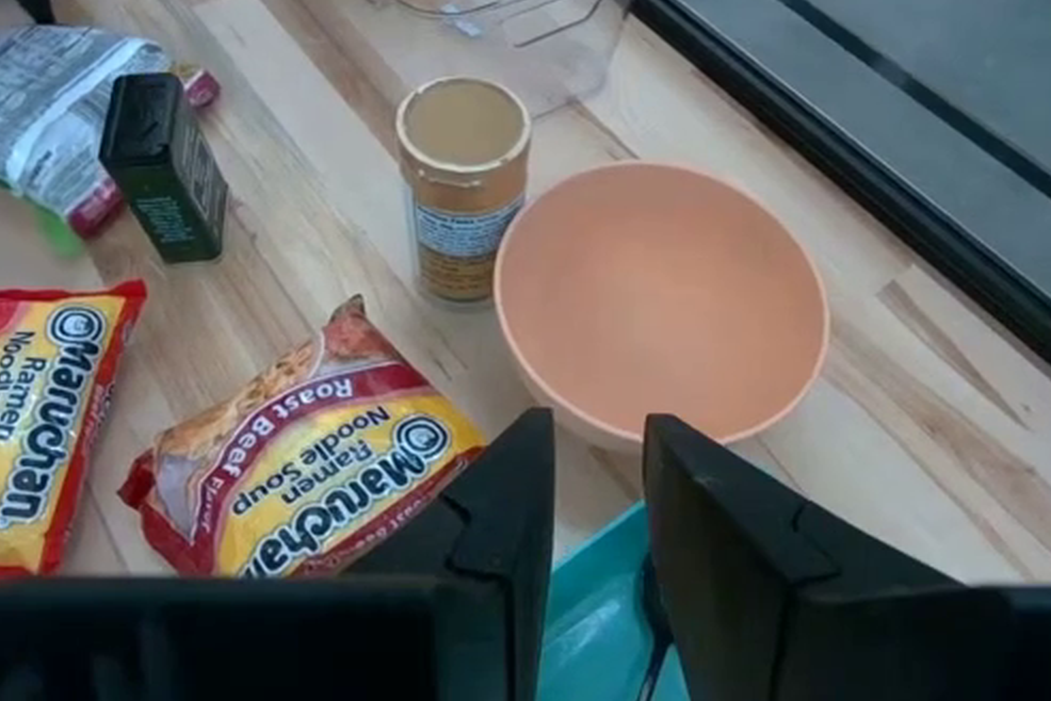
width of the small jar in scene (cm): 4.9
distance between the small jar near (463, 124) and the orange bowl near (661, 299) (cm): 14.0
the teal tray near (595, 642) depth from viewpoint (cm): 29.1
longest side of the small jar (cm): 11.3
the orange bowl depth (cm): 37.0
